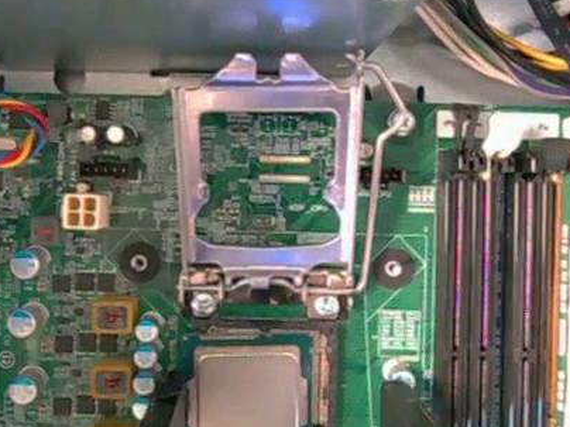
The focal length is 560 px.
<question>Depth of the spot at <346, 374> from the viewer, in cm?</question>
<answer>approx. 17.3 centimetres</answer>
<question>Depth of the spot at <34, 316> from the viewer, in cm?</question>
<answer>approx. 15.9 centimetres</answer>
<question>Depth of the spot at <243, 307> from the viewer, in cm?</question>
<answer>approx. 16.9 centimetres</answer>
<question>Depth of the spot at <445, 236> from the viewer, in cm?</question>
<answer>approx. 16.9 centimetres</answer>
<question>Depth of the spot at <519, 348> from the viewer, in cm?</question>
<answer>approx. 16.9 centimetres</answer>
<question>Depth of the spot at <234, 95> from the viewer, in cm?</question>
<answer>approx. 14.1 centimetres</answer>
